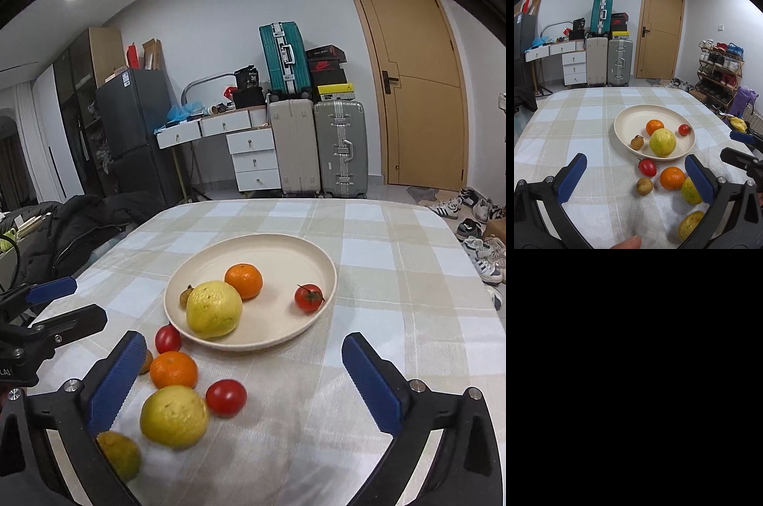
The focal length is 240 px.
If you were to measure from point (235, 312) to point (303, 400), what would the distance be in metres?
0.103

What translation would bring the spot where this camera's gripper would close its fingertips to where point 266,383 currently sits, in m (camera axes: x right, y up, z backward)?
(0.016, -0.069, -0.063)

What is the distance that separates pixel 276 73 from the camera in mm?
1561

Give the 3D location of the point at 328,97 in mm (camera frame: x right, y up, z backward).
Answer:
(642, 1324, -1640)

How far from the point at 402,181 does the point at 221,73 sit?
96.64 inches

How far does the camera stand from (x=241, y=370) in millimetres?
204

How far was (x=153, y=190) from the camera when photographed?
2.532 m

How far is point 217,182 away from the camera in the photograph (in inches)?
116.75

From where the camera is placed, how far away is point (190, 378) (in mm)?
180

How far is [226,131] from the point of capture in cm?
193.0

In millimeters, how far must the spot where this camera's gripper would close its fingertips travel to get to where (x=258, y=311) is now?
140

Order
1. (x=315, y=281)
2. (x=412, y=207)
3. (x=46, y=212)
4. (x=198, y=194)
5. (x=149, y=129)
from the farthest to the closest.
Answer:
(x=198, y=194) → (x=149, y=129) → (x=46, y=212) → (x=412, y=207) → (x=315, y=281)

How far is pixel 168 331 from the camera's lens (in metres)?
0.228

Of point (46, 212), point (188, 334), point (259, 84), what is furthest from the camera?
point (259, 84)

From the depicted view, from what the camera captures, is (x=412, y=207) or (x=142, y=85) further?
(x=142, y=85)

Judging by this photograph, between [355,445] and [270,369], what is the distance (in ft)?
0.350

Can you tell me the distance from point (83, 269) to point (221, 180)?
2463 mm

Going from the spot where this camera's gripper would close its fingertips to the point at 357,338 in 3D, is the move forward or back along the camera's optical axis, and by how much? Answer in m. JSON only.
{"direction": "back", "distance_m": 0.027}

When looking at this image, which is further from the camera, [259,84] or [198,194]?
[198,194]

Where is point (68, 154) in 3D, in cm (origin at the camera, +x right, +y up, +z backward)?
(-279.3, 159.2, -261.5)

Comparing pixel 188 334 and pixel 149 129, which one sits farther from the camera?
pixel 149 129

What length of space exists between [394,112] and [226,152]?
207.3 cm

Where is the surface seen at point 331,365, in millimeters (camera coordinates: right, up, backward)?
(73, -101, -194)

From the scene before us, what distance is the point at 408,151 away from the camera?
2217mm

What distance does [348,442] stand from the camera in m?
0.127

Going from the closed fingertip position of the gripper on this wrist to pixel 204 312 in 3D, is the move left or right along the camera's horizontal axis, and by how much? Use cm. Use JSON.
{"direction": "left", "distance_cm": 4.1}

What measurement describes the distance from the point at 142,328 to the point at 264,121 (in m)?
1.998
